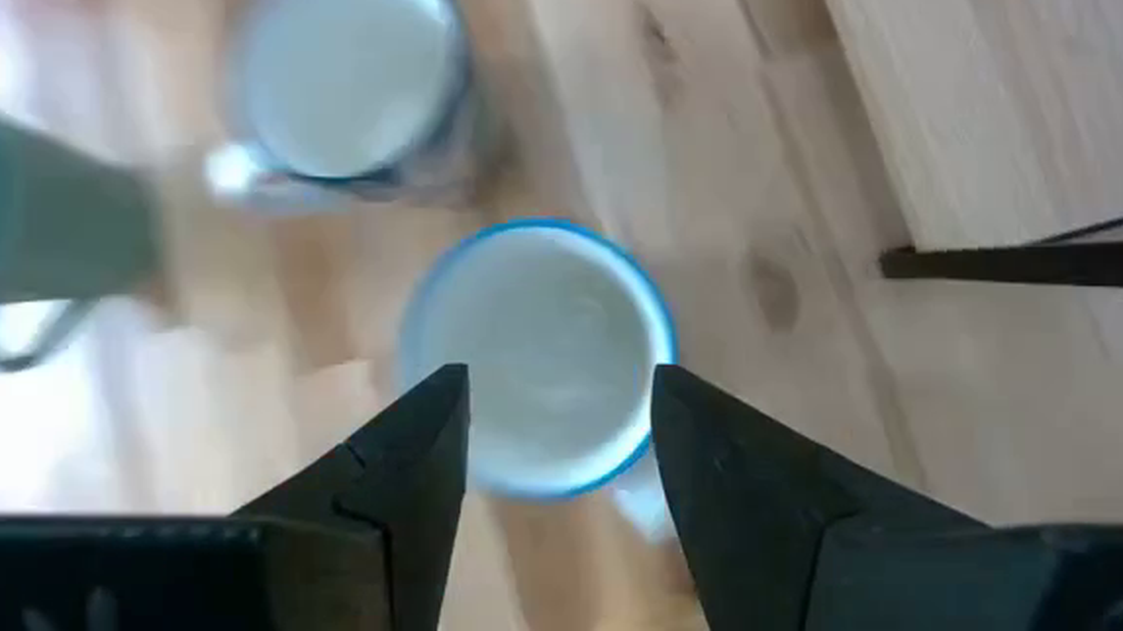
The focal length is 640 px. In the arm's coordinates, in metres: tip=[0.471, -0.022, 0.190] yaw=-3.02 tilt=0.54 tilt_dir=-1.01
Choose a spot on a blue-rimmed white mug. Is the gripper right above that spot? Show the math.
Blue-rimmed white mug: pixel (539, 361)
Spot straight below the gripper: (621, 382)
Gap right in the picture ≈ -0.027 m
Gap up in the picture ≈ 0.007 m
Picture right, in the arm's axes = (cos(yaw), sin(yaw)) = (cos(-3.02), sin(-3.02)) = (-0.993, -0.121)
Picture up, in the arm's axes = (-sin(yaw), cos(yaw)) = (0.121, -0.993)
Move = gap right * picture right + gap up * picture up = -0.027 * (-0.993, -0.121) + 0.007 * (0.121, -0.993) = (0.028, -0.004) m
Goal = tip + move = (0.471, -0.022) + (0.028, -0.004) = (0.499, -0.026) m
Length of the move = sqrt(0.028^2 + (-0.004)^2) = 0.028 m
Lined up (within 0.02 m)? 0.028 >= 0.02, so no
